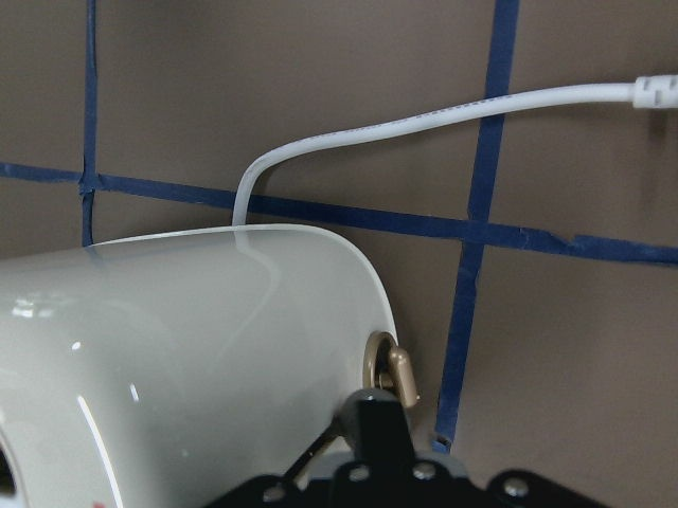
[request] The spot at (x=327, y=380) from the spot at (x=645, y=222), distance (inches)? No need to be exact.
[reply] About 6in
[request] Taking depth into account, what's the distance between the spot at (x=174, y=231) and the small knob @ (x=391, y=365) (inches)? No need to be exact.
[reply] About 6in
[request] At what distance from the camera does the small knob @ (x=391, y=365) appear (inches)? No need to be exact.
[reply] About 8in
